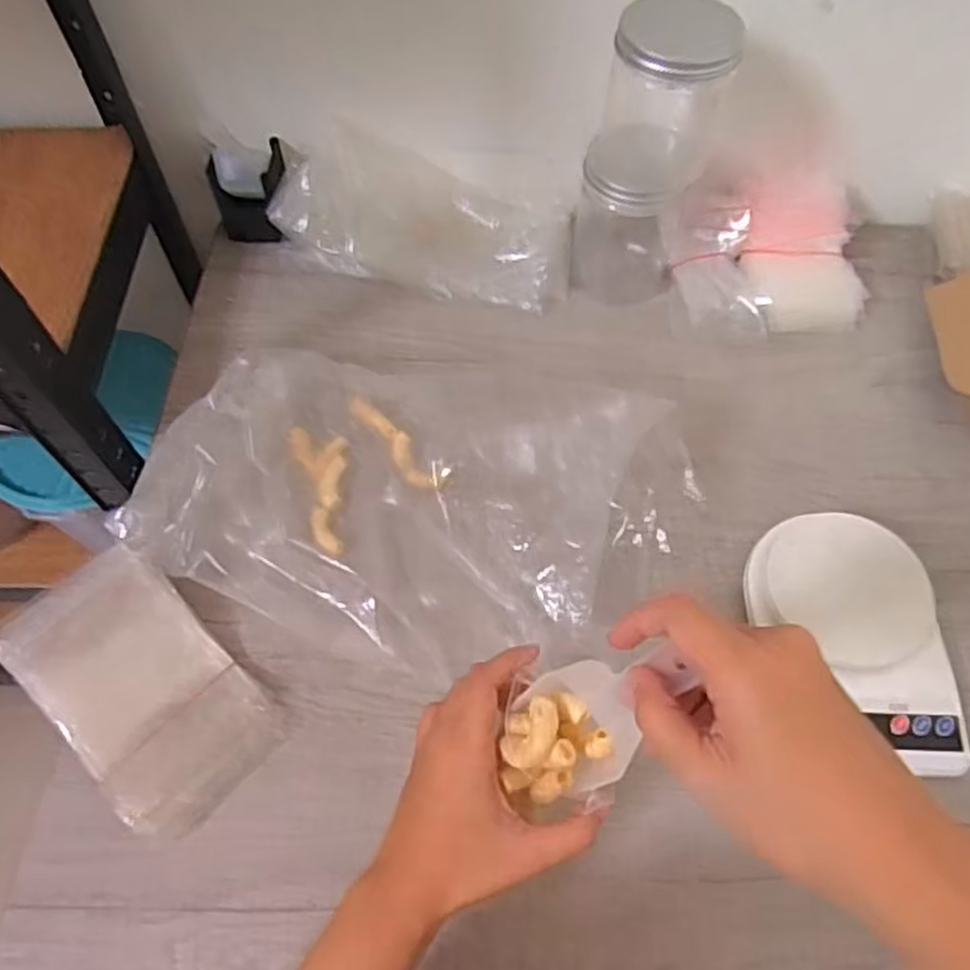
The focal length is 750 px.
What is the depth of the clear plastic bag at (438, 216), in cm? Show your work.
Edges: (284, 174), (567, 283)
Real size ≈ 28.1 cm
Size in the image = √((567 − 284)² + (283 − 174)²) = 303 px
Distance = focal length × real size / size in the image = 750 × 28.1 / 303 = 69.6 cm
